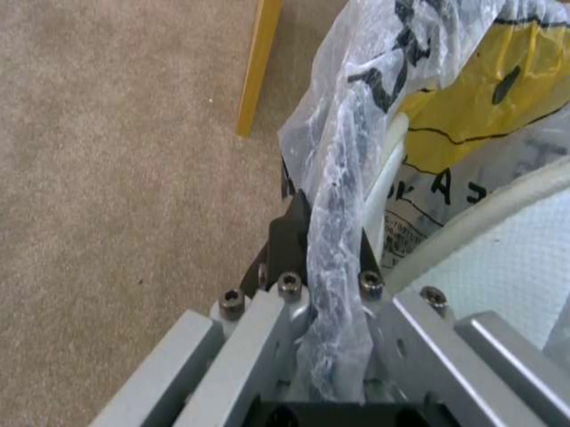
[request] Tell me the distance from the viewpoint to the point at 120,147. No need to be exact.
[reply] I'd estimate 441 mm.
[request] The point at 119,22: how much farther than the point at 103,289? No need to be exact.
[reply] The point at 119,22 is farther by 189 mm.
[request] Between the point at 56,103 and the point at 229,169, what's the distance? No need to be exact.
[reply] I'd say 268 mm.
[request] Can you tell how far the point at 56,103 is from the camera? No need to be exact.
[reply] I'd estimate 436 mm.
